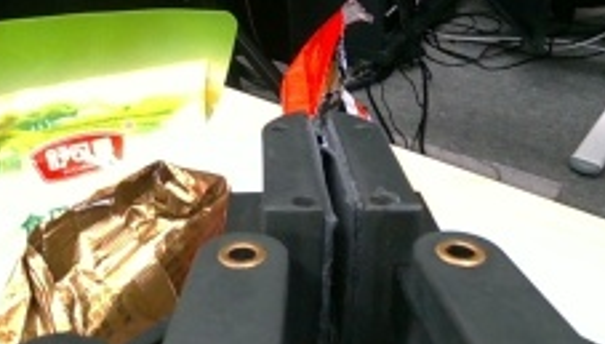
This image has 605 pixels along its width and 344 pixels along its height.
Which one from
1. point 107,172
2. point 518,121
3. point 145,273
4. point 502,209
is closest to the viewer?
point 145,273

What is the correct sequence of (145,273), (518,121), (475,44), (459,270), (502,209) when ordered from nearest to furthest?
(459,270) < (145,273) < (502,209) < (518,121) < (475,44)

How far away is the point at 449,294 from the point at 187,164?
8.66 inches

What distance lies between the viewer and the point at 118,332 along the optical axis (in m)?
0.160

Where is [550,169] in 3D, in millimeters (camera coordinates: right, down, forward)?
(571, -9, 1377)

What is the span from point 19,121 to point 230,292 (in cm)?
21.4

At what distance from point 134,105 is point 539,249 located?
27.5 cm

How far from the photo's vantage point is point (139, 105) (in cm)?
26.5

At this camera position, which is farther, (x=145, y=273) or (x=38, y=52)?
(x=38, y=52)

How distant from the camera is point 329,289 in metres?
0.085

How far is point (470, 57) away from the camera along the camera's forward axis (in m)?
1.773

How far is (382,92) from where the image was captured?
5.541 feet

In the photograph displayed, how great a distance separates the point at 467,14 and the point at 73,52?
1.915m

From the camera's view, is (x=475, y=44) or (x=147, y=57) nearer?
(x=147, y=57)

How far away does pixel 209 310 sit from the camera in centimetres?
6.2

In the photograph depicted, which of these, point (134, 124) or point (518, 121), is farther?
point (518, 121)

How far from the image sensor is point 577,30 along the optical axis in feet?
5.859

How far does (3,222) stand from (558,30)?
6.082ft

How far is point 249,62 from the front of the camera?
5.078 ft

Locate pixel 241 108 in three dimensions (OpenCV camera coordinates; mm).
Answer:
(-57, -59, 524)

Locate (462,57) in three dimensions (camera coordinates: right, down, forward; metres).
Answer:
(0.486, -0.353, 1.778)

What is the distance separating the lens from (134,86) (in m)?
0.263

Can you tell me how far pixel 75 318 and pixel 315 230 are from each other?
9.9cm
